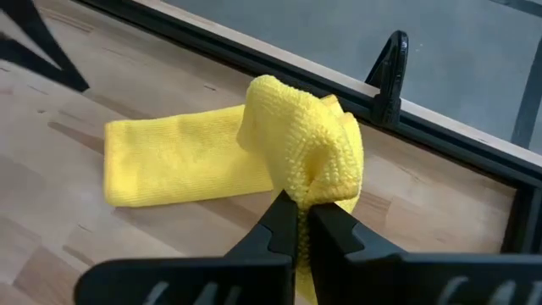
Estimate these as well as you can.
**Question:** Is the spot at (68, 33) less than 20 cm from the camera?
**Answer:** No.

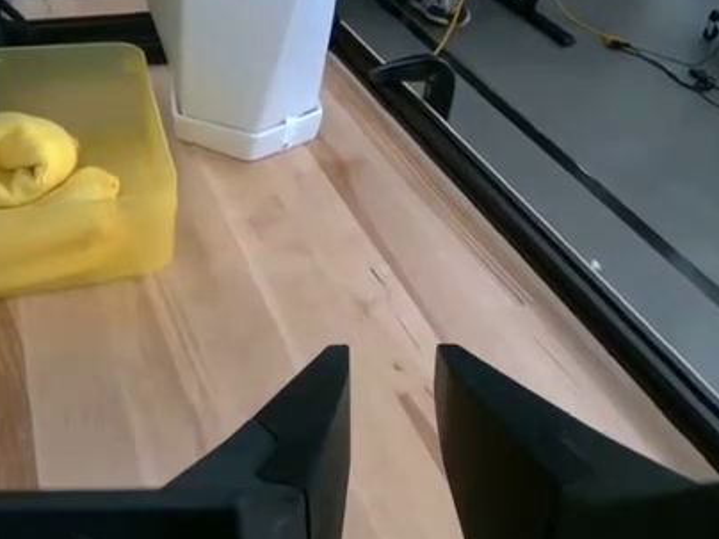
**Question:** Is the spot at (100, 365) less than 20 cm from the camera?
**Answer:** No.

